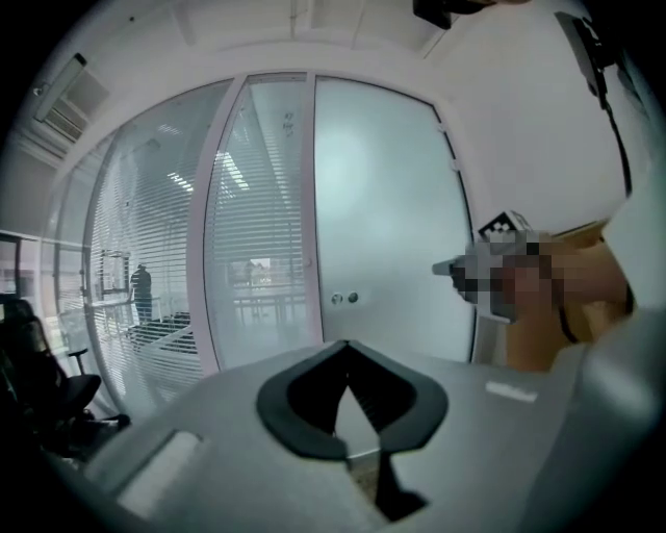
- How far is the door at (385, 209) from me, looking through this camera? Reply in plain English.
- 61.5 cm, roughly.
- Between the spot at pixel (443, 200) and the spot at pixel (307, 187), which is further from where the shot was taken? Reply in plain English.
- That's the spot at pixel (443, 200).
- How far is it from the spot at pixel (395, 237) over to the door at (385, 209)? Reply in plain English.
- The distance is about 12.5 cm.
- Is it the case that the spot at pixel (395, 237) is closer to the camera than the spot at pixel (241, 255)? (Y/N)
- N
